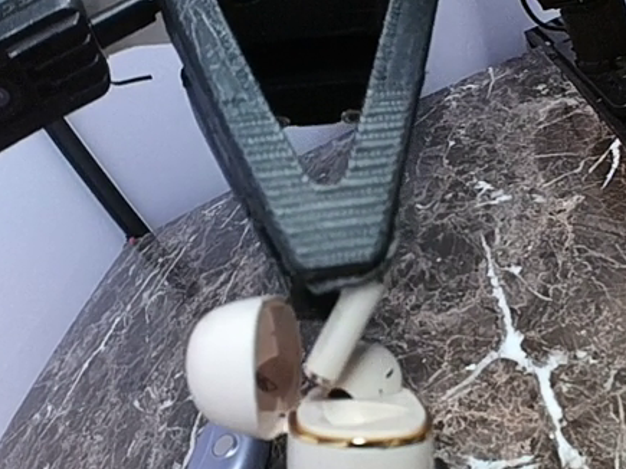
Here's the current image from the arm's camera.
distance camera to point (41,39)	4.2 inches
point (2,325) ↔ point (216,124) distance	26.4 inches
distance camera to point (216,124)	3.4 inches
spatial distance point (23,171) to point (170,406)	21.7 inches
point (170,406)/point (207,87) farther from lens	point (170,406)
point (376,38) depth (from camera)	4.3 inches
